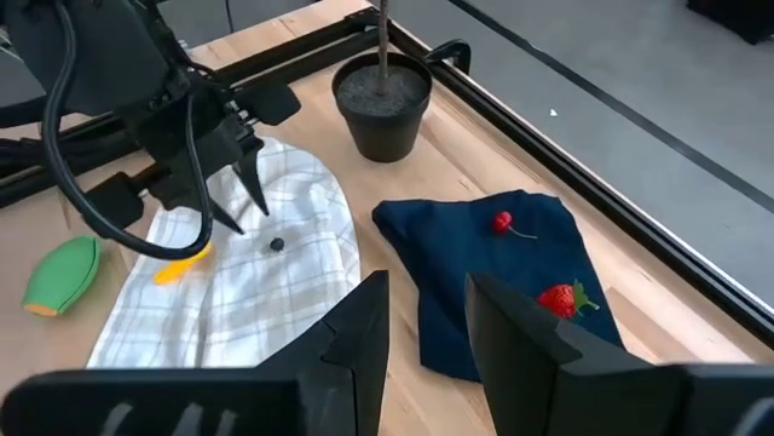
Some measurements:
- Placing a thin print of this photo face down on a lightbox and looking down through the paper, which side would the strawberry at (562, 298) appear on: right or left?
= left
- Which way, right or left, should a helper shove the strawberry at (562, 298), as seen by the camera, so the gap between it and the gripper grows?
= right
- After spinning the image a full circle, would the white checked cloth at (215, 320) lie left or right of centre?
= left
